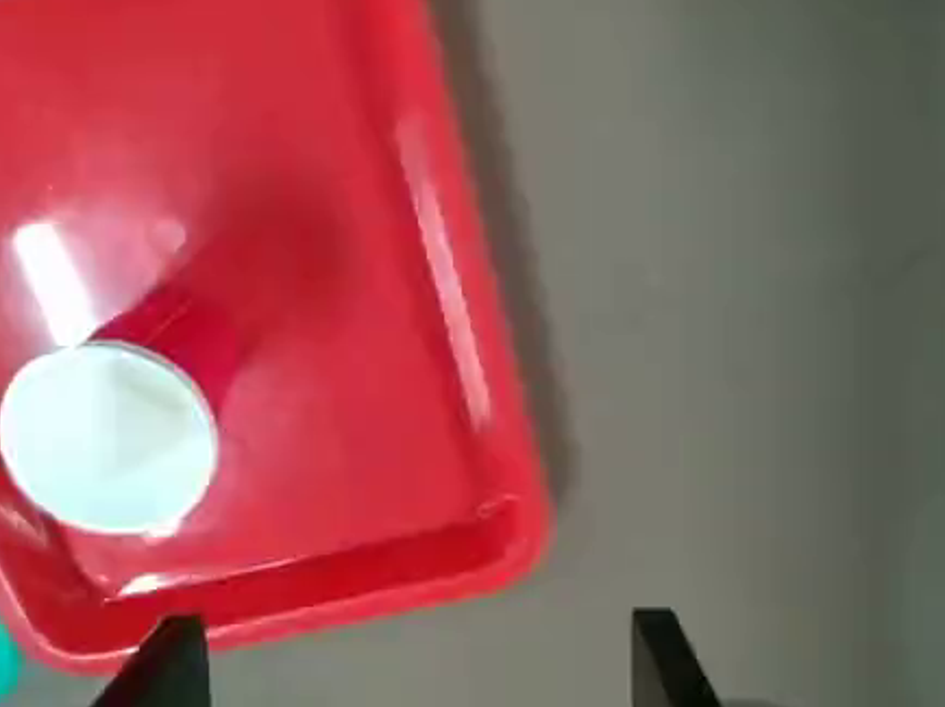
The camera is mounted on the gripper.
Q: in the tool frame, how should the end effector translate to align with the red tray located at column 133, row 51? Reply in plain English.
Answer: 12.9 cm left and 14.6 cm up in the gripper's frame.
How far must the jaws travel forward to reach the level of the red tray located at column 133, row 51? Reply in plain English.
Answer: It's 20.1 cm.
